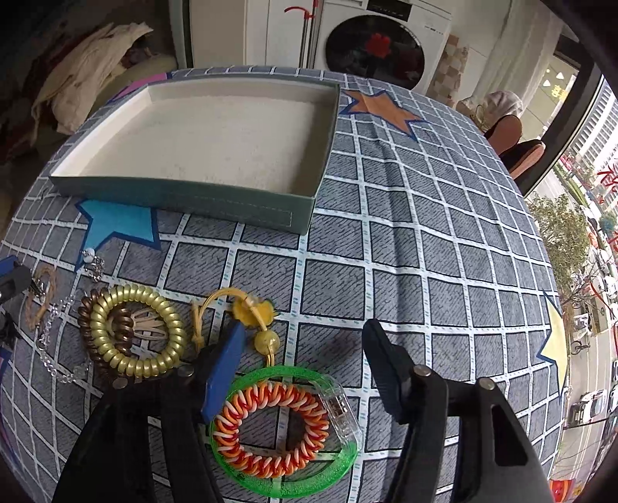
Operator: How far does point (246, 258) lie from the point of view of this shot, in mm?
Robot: About 145 mm.
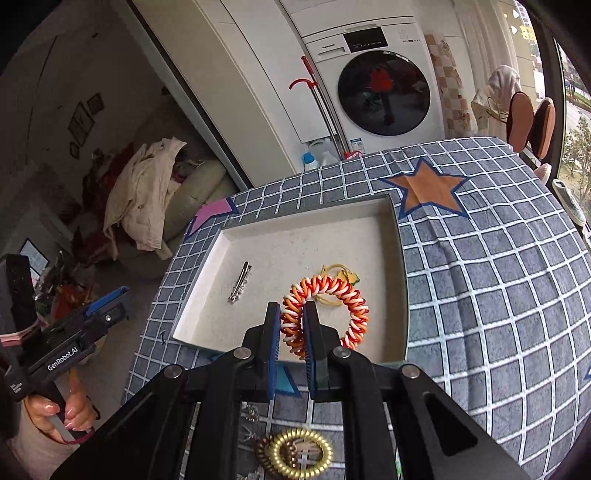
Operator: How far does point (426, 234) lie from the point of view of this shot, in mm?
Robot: About 247 mm.
